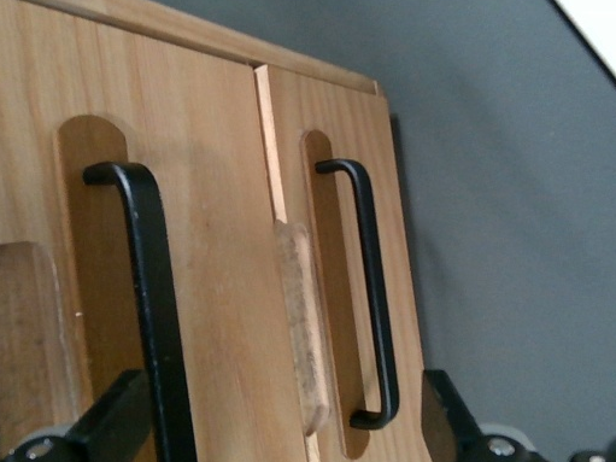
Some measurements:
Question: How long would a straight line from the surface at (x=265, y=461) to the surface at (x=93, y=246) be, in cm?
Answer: 13

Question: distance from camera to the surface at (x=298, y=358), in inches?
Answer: 10

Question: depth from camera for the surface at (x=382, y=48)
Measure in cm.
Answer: 40

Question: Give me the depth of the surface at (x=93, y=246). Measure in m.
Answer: 0.17

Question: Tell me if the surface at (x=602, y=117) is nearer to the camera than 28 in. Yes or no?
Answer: yes

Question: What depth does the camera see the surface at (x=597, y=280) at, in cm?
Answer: 32

